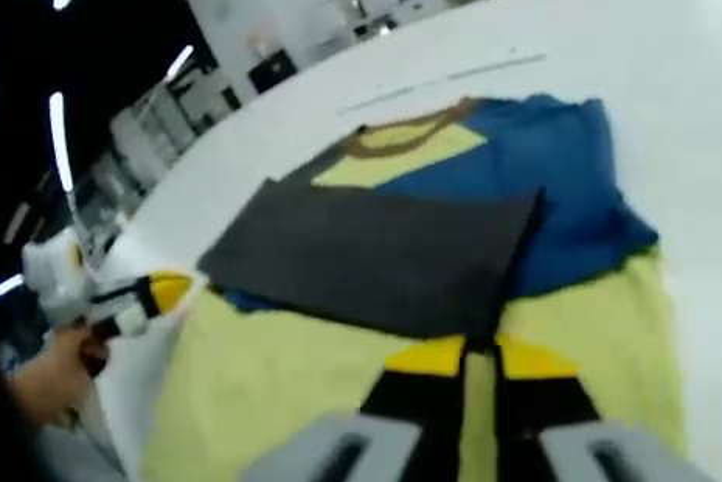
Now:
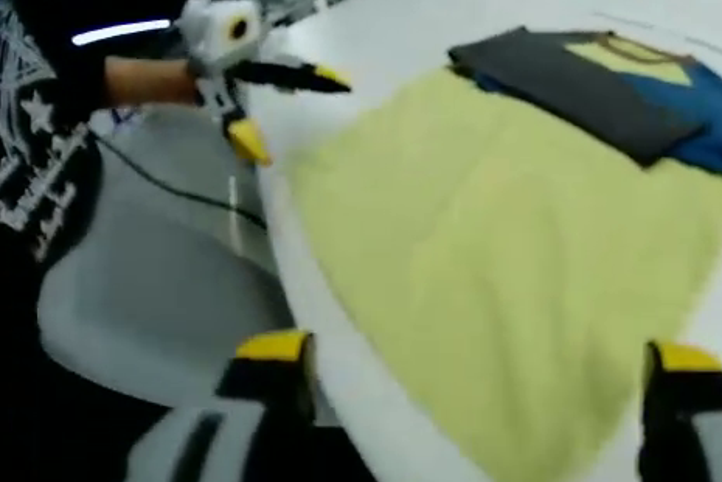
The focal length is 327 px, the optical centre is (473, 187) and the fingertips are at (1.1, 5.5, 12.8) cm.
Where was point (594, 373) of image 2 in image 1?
out of view
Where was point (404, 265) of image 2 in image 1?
out of view
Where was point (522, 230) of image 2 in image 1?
out of view
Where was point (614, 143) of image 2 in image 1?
[420, 334]
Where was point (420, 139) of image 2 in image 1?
[212, 425]
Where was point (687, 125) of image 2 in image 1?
[514, 211]
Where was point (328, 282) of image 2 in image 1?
out of view
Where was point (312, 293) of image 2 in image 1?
out of view
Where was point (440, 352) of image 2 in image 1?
out of view
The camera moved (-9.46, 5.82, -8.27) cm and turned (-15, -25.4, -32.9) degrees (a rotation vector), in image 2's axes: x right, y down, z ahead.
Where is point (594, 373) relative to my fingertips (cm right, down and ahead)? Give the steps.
Same point in image 1: out of view, so can't triangulate
Depth ≈ 12.7 cm
Right of the camera ≈ 5.7 cm
Down from the camera ≈ 8.7 cm
From the fingertips = (right, down, depth) - fingertips = (5.7, 8.7, 12.7) - (1.1, 5.5, 12.8) = (4.6, 3.2, -0.1) cm
Between the fingers? no
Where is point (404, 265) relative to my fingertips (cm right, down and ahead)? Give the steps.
Same point in image 1: out of view, so can't triangulate
Depth ≈ 19.6 cm
Right of the camera ≈ -4.3 cm
Down from the camera ≈ 4.8 cm
From the fingertips = (right, down, depth) - fingertips = (-4.3, 4.8, 19.6) - (1.1, 5.5, 12.8) = (-5.4, -0.7, 6.8) cm
Between the fingers? no
